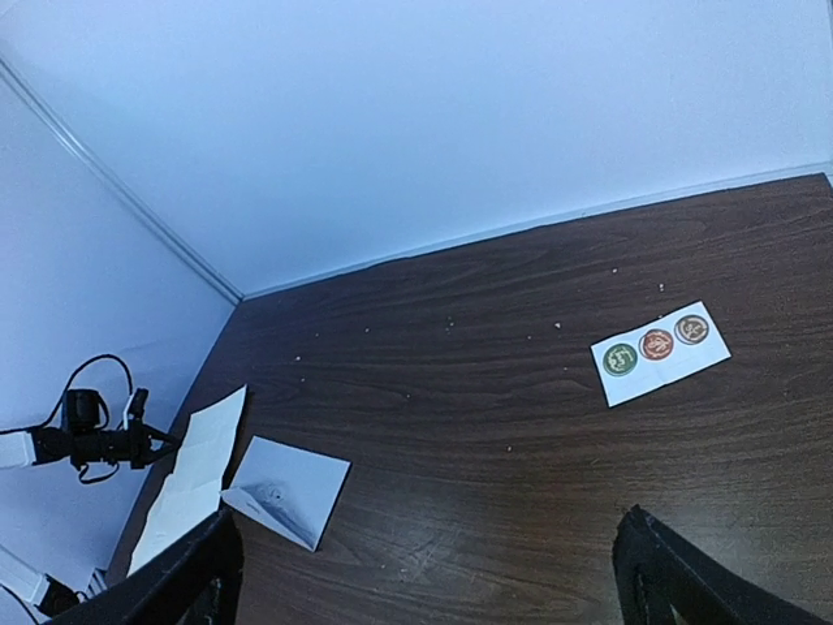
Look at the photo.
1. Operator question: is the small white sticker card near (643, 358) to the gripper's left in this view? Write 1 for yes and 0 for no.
0
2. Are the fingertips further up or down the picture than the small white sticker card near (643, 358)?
In the picture, the fingertips appear further down.
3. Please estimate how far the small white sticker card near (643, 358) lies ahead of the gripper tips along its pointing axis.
The remaining forward travel before the fingers are even with the small white sticker card near (643, 358) is 24.7 cm.
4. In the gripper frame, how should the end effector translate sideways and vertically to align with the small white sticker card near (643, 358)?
Aligning the claw with the small white sticker card near (643, 358) in gripper coordinates takes 19.2 cm right and 9.5 cm down.
